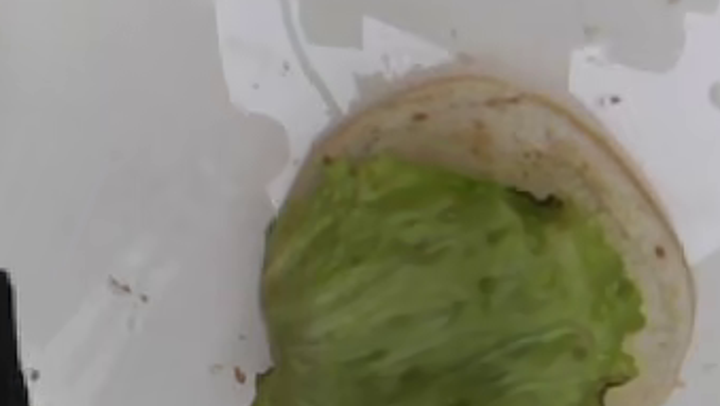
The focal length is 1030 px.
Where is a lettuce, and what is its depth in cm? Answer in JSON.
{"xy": [453, 315], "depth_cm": 19.3}
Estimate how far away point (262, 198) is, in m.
0.231
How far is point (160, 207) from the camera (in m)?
0.234
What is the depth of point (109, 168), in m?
0.233
